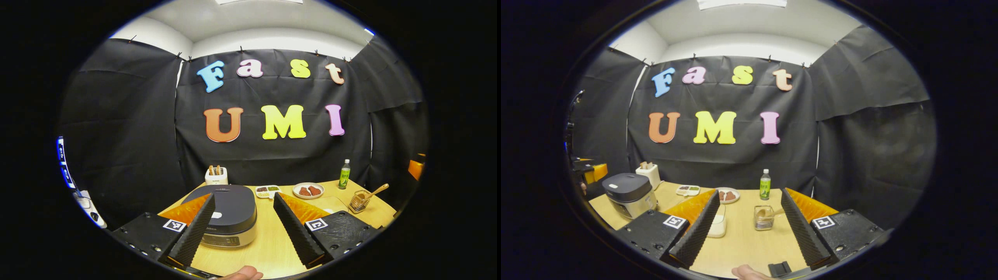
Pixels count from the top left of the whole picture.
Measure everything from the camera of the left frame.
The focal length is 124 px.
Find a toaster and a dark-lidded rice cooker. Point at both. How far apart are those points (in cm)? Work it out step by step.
Toaster: at (216, 176), depth ≈ 61.2 cm
Dark-lidded rice cooker: at (229, 217), depth ≈ 22.6 cm
Difference across the image ≈ 12.3 cm
Depth difference = 61.2 - 22.6 = 38.6 cm
Distance = √(difference across the image² + depth difference²) = √(12.3² + 38.6²) = 40.5 cm
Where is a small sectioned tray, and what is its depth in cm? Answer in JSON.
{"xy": [268, 190], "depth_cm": 70.9}
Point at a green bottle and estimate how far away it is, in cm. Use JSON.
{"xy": [344, 174], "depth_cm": 56.1}
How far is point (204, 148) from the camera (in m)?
0.928
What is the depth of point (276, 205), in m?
0.132
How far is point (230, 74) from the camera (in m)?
0.922
